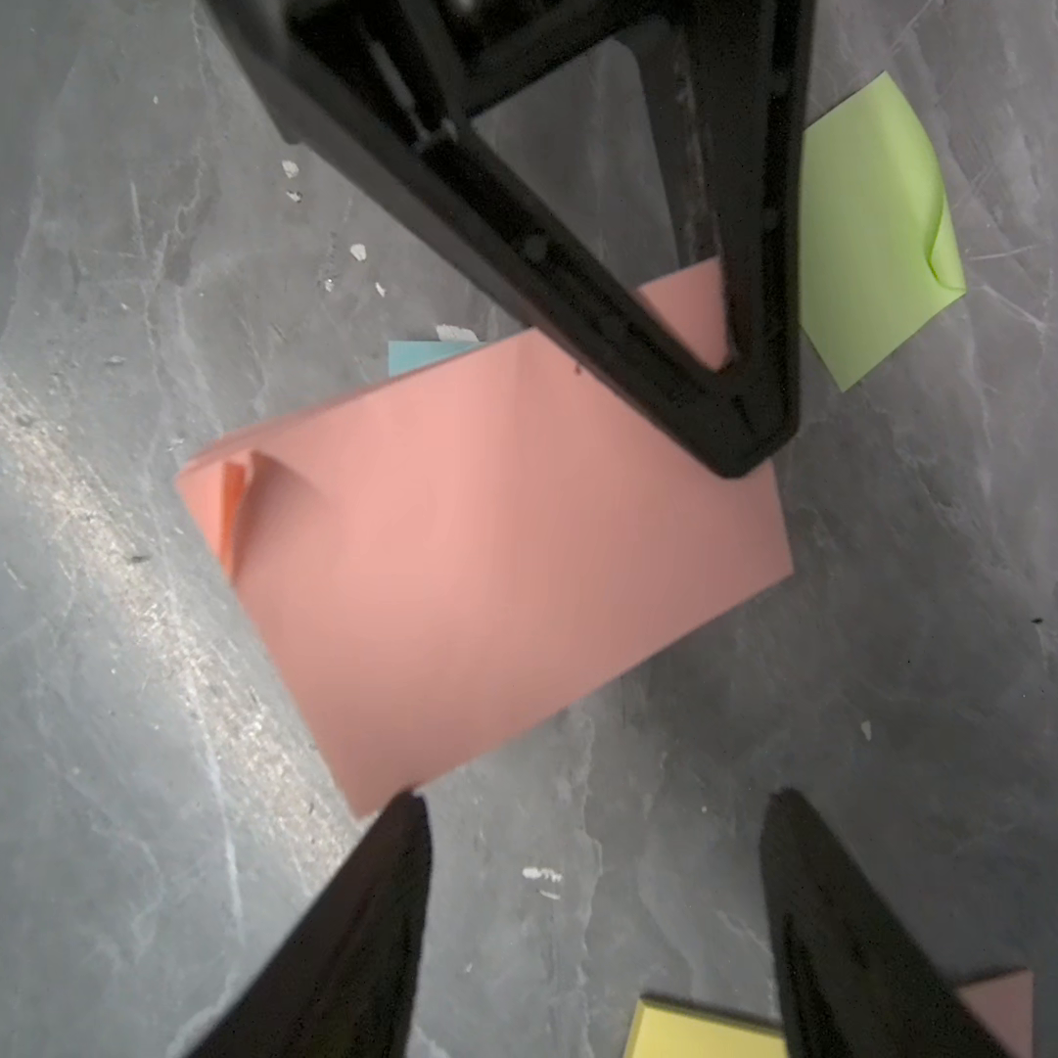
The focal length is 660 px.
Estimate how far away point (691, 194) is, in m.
0.101
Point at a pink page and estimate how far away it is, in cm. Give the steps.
Location: (466, 533)
Endpoints: (416, 371), (590, 691)
Size in the image = √((590 - 416)² + (691 - 371)²) = 364 px
Physical size ≈ 5.2 cm
Distance from the camera = focal length × physical size / size in the image = 660 × 5.2 / 364 = 9.4 cm
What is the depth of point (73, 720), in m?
0.167
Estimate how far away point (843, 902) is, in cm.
7.3
